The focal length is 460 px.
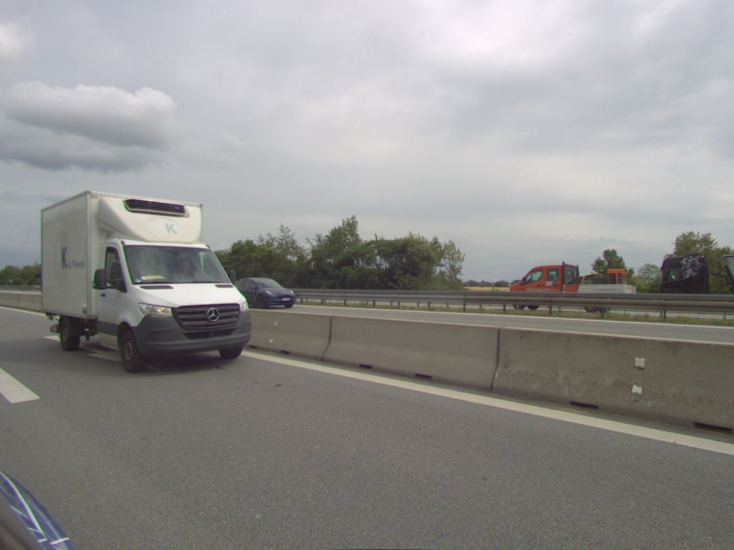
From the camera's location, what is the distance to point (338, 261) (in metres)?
65.2

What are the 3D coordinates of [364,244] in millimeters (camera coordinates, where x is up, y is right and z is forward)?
(5079, -336, 77417)

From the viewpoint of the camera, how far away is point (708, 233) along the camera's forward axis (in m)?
58.1

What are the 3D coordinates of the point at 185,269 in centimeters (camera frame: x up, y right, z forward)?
(12, -398, 1022)

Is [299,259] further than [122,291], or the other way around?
[299,259]

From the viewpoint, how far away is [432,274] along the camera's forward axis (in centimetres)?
5870

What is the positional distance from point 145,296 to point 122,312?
18.2 inches

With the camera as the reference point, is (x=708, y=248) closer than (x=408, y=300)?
No

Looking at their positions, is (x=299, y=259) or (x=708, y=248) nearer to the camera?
(x=708, y=248)

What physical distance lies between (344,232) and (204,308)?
6322 centimetres

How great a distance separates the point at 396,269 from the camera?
5892 centimetres

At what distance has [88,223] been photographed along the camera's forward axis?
9599 millimetres

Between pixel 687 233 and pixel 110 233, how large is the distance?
2763 inches

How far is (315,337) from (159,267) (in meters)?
4.54

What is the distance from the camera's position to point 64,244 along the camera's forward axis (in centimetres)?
976

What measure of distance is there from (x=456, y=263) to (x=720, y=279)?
38.1m

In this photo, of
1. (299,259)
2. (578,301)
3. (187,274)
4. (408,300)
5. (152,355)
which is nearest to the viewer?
(152,355)

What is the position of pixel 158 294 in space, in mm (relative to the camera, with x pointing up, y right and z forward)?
(-367, -3885, 8754)

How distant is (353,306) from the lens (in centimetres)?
2783

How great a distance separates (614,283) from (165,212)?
18792mm

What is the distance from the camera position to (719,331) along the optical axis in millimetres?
12272

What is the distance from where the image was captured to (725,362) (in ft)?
14.2

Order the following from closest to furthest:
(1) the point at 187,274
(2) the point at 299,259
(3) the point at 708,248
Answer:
(1) the point at 187,274 < (3) the point at 708,248 < (2) the point at 299,259
